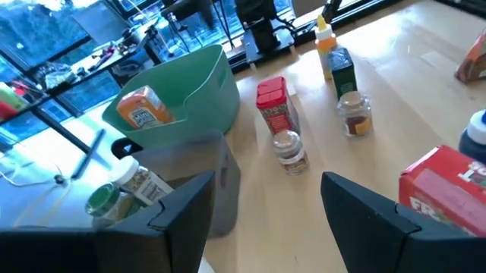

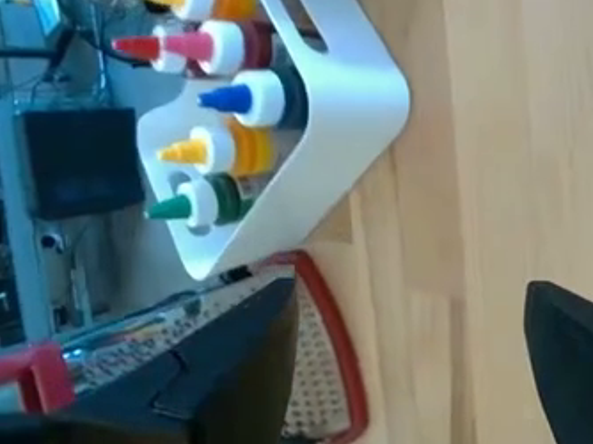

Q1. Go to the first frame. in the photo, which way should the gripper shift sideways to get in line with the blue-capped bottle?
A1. right

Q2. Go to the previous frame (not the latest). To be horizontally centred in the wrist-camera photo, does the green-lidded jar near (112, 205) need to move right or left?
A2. right

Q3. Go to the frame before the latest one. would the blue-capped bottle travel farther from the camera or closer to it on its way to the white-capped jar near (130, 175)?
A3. farther

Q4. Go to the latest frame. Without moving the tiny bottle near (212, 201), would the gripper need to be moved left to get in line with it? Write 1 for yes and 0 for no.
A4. 1

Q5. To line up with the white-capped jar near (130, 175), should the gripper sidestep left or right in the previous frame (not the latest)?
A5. left

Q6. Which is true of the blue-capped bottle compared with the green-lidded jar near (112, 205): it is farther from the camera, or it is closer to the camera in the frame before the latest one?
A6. closer

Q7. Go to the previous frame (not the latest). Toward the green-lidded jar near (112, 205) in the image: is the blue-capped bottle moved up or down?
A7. down

